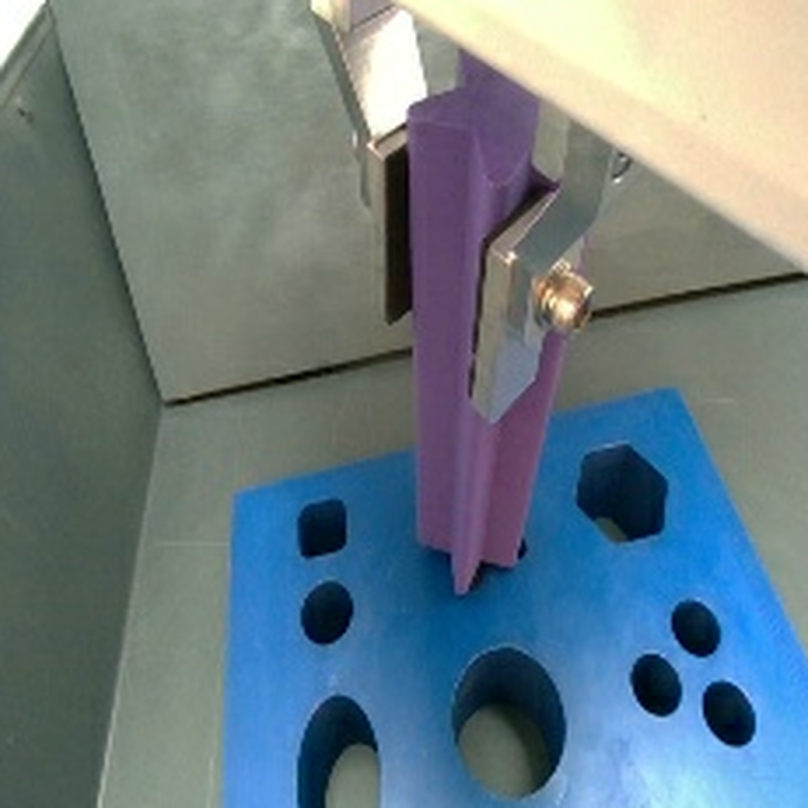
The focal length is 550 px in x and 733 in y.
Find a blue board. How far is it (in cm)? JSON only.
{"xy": [690, 732], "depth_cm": 20.3}
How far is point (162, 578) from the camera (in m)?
0.309
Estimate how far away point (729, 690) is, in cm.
21.2
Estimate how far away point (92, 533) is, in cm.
29.1
